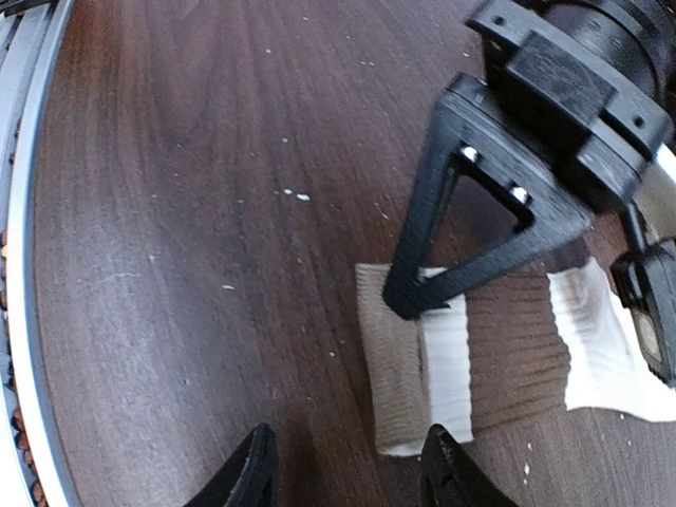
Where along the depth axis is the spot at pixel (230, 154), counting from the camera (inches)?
6.1
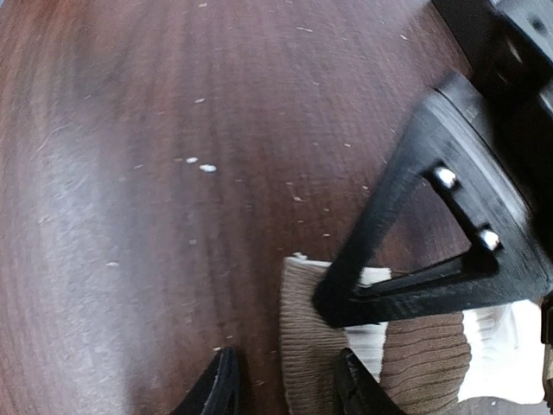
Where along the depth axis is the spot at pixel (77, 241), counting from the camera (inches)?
3.4
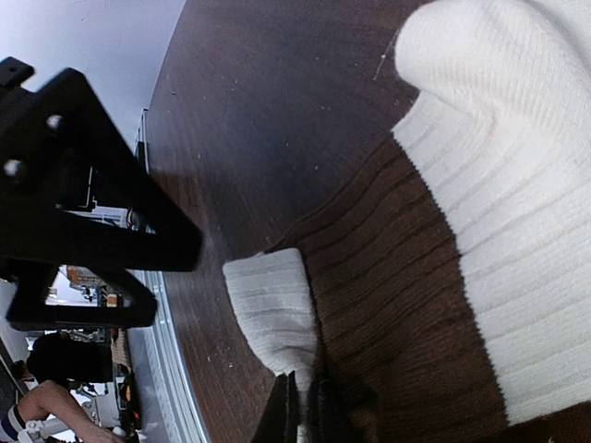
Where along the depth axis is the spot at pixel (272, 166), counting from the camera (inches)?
5.1
